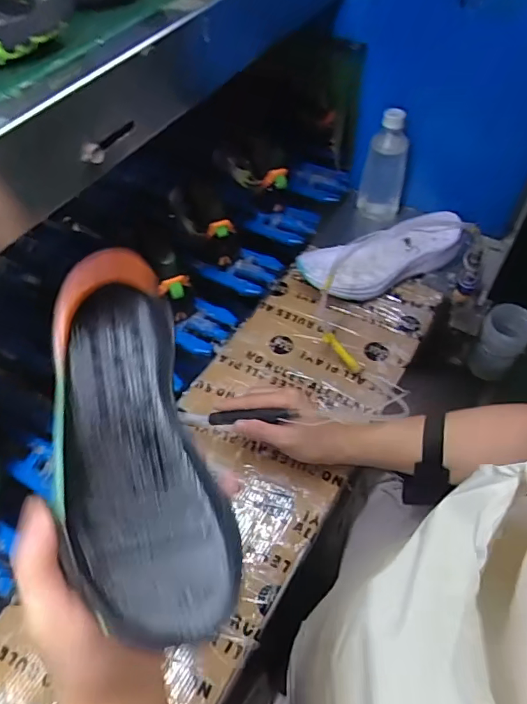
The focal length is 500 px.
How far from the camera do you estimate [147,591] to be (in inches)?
10.89

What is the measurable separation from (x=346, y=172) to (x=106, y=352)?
0.86m

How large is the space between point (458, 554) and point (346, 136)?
2.872ft

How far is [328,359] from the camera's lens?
70.3 cm

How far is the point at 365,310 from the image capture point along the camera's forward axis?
2.496ft

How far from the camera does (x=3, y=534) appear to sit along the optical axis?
0.61m

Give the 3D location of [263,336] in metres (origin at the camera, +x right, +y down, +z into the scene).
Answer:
(0.000, -0.023, 0.727)

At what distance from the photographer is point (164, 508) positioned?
311 millimetres

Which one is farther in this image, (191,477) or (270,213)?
(270,213)

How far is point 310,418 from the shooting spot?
555 millimetres

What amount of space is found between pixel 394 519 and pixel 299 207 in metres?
0.62

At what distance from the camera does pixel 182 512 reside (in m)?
0.31

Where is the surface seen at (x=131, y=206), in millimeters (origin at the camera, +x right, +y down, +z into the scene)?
(-229, -251, 865)

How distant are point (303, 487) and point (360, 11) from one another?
647 millimetres

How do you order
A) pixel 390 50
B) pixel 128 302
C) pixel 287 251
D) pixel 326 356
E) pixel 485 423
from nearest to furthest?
pixel 128 302, pixel 485 423, pixel 326 356, pixel 390 50, pixel 287 251

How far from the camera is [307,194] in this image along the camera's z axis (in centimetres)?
102.0

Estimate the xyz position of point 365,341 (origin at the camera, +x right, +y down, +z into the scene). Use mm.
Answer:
(148, -15, 726)

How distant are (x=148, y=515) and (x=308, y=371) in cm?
41.8

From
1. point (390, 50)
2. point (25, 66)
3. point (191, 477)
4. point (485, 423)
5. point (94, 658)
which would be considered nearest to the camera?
point (94, 658)

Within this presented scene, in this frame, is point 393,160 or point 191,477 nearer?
point 191,477

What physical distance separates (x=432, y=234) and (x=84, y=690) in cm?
74.0

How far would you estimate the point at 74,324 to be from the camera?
0.34 m

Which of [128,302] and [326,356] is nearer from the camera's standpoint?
[128,302]
